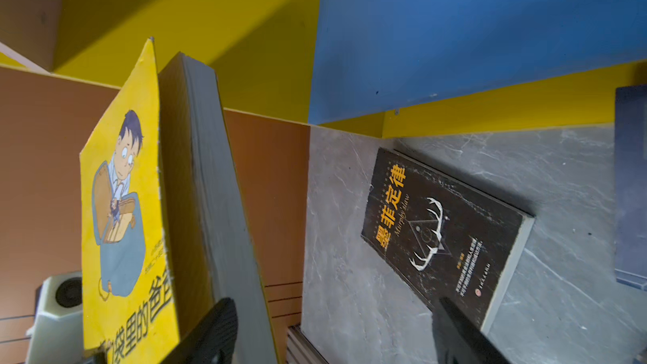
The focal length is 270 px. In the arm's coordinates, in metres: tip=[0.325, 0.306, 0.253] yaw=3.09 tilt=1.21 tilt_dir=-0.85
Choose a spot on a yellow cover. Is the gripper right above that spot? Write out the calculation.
Yellow cover: pixel (130, 316)
Going straight down, the gripper lands at: (602, 269)
Offset right in the picture ≈ -0.096 m
Offset up in the picture ≈ -0.013 m
Picture right, in the arm's axes = (cos(yaw), sin(yaw)) = (cos(3.09), sin(3.09)) = (-0.999, 0.052)
Picture up, in the arm's axes = (-sin(yaw), cos(yaw)) = (-0.052, -0.999)
Move = offset right × picture right + offset up × picture up = -0.096 × (-0.999, 0.052) + (-0.013) × (-0.052, -0.999) = (0.097, 0.008) m
New position = tip + move = (0.325, 0.306) + (0.097, 0.008) = (0.422, 0.314) m
Length of the move = √(0.097² + 0.008²) = 0.097 m
Lined up (within 0.02 m)? 0.097 ≥ 0.02, so no
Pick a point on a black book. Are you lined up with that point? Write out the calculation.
Black book: pixel (450, 236)
Going straight down, the gripper lands at: (602, 269)
Offset right in the picture ≈ -0.119 m
Offset up in the picture ≈ 0.024 m
Picture right, in the arm's axes = (cos(yaw), sin(yaw)) = (cos(3.09), sin(3.09)) = (-0.999, 0.052)
Picture up, in the arm's axes = (-sin(yaw), cos(yaw)) = (-0.052, -0.999)
Move = offset right × picture right + offset up × picture up = -0.119 × (-0.999, 0.052) + 0.024 × (-0.052, -0.999) = (0.118, -0.030) m
New position = tip + move = (0.325, 0.306) + (0.118, -0.030) = (0.443, 0.276) m
Length of the move = √(0.118² + (-0.030)²) = 0.122 m
Lined up (within 0.02 m)? 0.122 ≥ 0.02, so no
